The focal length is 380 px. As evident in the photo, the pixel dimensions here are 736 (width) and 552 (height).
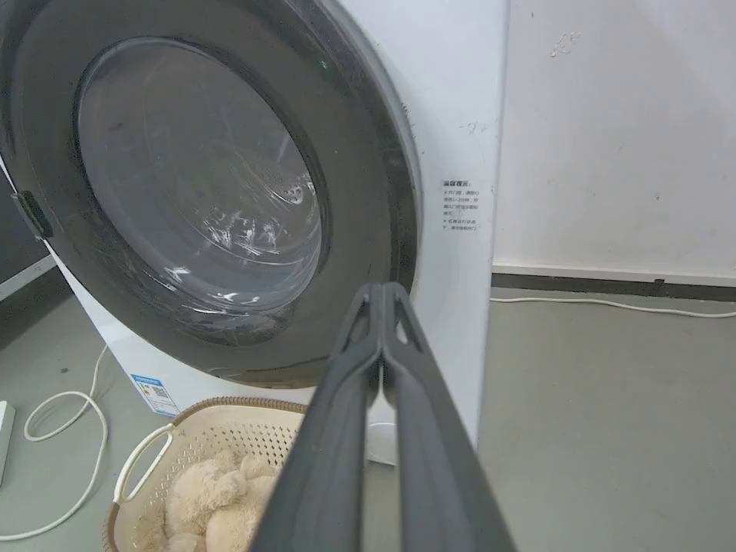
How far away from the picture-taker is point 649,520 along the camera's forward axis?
51.1 cm

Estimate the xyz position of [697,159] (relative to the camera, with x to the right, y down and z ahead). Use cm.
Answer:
(64.1, -22.8, 70.1)

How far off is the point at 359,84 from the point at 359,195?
3.21 inches

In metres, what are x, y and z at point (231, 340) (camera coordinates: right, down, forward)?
(-0.170, 0.080, 0.471)

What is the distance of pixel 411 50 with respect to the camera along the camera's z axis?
26.7 cm

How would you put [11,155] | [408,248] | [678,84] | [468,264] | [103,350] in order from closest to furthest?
[408,248] < [468,264] < [11,155] < [678,84] < [103,350]

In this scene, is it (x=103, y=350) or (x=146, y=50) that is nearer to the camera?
(x=146, y=50)

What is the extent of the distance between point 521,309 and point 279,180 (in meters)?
0.724

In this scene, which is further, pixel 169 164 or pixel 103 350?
pixel 103 350

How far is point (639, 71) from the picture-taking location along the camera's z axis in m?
0.652

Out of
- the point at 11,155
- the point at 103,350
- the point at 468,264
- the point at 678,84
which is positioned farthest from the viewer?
the point at 103,350

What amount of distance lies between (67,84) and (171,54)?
123mm

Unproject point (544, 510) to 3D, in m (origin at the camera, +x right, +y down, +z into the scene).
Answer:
(0.260, 0.346, 0.545)

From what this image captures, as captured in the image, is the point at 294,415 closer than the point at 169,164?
No

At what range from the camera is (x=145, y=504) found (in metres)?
0.497

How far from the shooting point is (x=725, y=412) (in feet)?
2.035

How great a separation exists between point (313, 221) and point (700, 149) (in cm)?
77.7

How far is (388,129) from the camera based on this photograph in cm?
26.0

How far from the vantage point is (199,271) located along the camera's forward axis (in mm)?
511

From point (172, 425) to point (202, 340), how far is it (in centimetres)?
16.9

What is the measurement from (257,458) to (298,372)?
23.6 cm

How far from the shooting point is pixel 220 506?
0.480 m

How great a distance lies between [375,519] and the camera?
544mm
